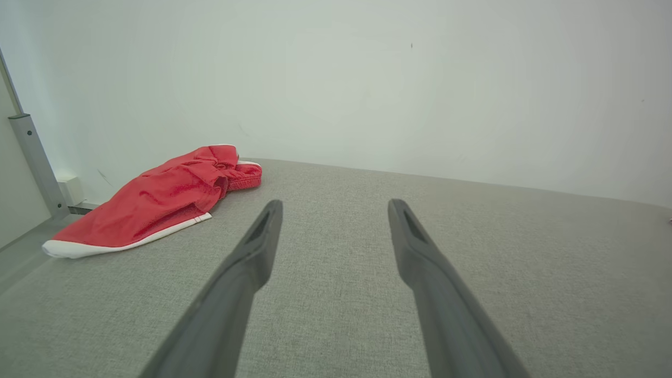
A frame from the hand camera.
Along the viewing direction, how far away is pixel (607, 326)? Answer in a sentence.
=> From the lens, pixel (607, 326) is about 23.3 centimeters away.
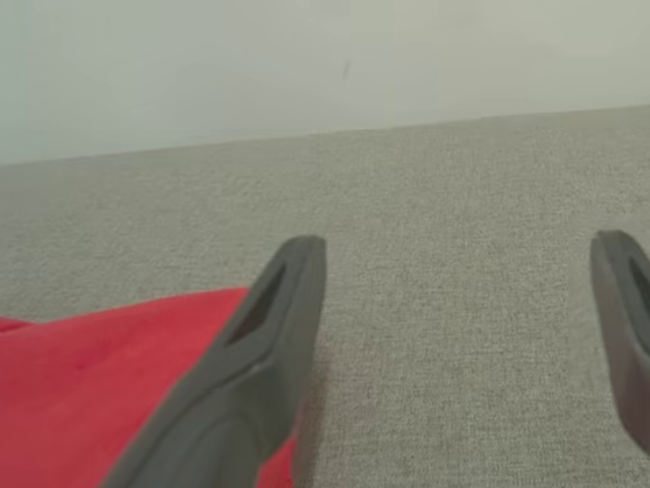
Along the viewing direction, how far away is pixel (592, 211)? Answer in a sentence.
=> From the lens, pixel (592, 211) is about 31.5 centimeters away.
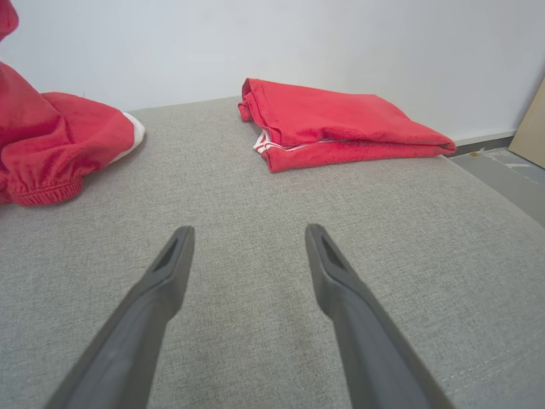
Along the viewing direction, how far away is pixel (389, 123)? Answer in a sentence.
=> From the lens, pixel (389, 123) is about 31.7 centimeters away.
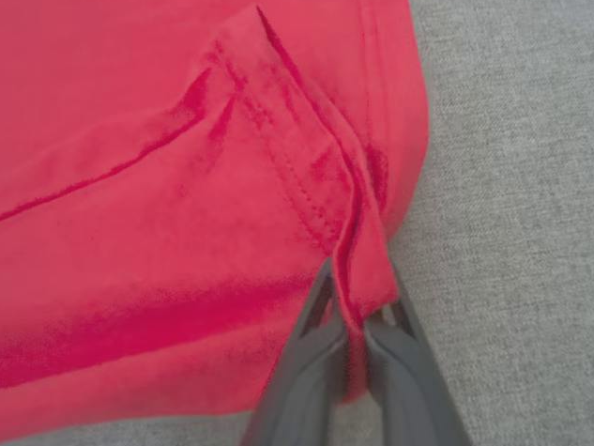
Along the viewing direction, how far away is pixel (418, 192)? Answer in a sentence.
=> From the lens, pixel (418, 192) is about 13.9 centimeters away.
